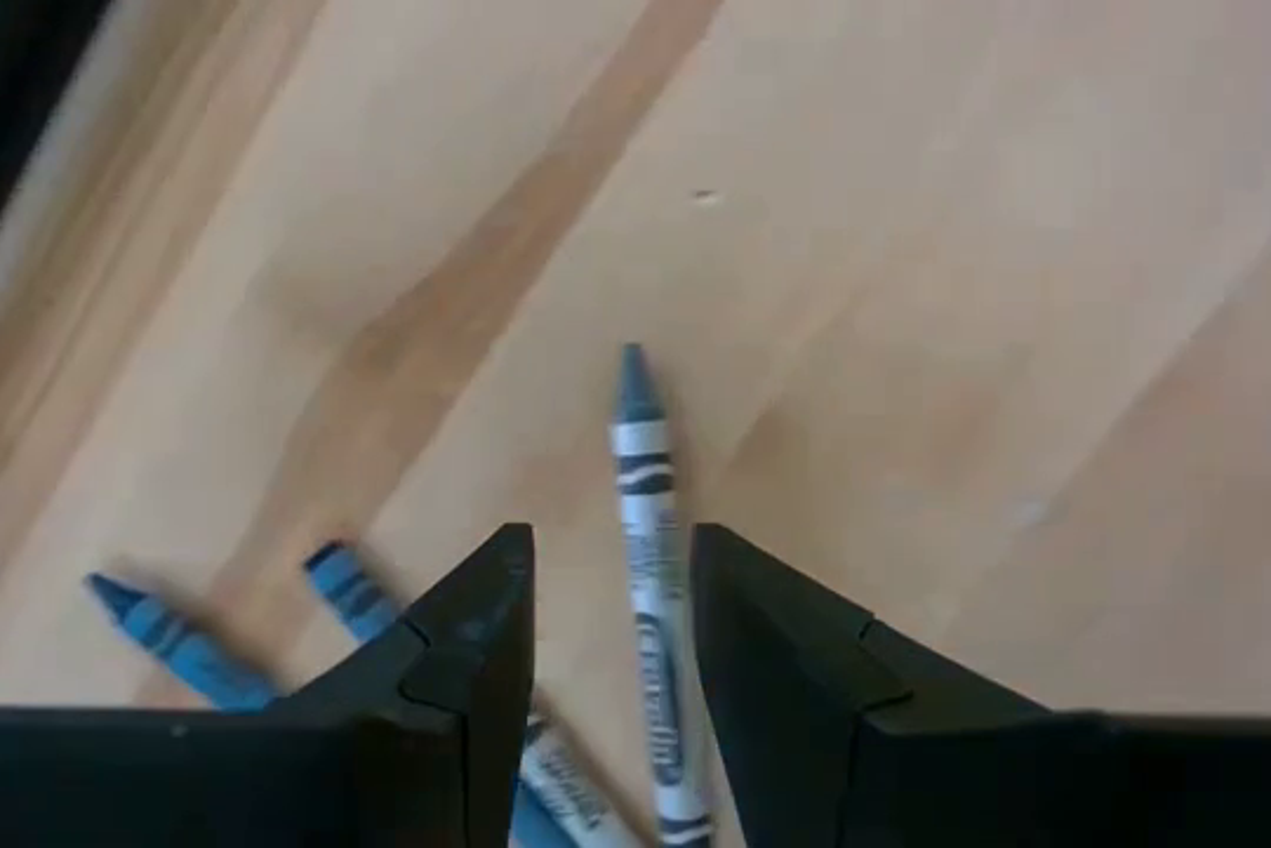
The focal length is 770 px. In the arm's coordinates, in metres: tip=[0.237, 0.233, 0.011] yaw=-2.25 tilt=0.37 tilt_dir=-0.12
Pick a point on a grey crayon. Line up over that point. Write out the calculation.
Grey crayon: pixel (646, 566)
Going straight down, the gripper lands at: (631, 545)
Gap right in the picture ≈ 0.003 m
Gap up in the picture ≈ -0.003 m
Picture right, in the arm's axes = (cos(yaw), sin(yaw)) = (cos(-2.25), sin(-2.25)) = (-0.628, -0.778)
Picture up, in the arm's axes = (-sin(yaw), cos(yaw)) = (0.778, -0.628)
Move = gap right · picture right + gap up · picture up = 0.003 · (-0.628, -0.778) + (-0.003) · (0.778, -0.628) = (-0.004, 0.000) m
New position = tip + move = (0.237, 0.233) + (-0.004, 0.000) = (0.233, 0.233) m
Distance to move = √((-0.004)² + 0.000²) = 0.004 m
Lined up already (within 0.02 m)? 0.004 < 0.02, so yes
